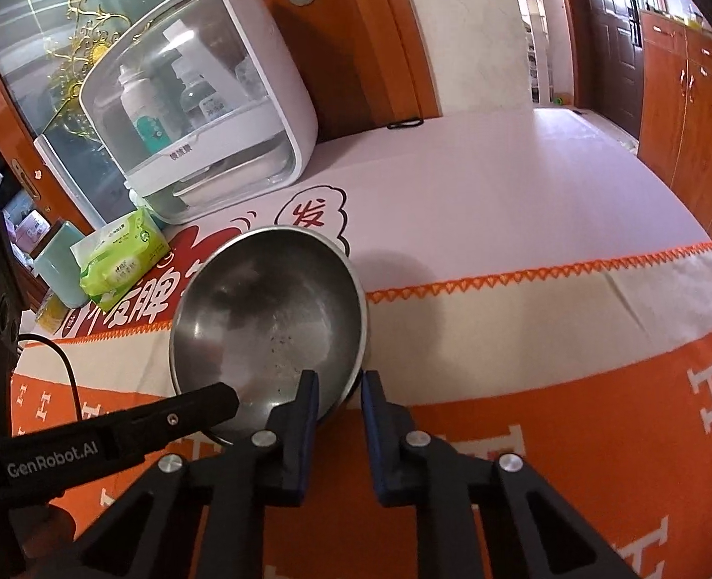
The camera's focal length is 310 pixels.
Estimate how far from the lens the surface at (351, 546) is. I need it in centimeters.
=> 10.9 cm
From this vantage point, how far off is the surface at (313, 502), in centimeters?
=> 12.9 cm
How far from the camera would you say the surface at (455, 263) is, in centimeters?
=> 20.6 cm
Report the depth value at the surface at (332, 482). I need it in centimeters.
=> 13.4 cm
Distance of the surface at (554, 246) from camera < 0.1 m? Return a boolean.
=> false
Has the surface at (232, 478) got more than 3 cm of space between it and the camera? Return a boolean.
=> true
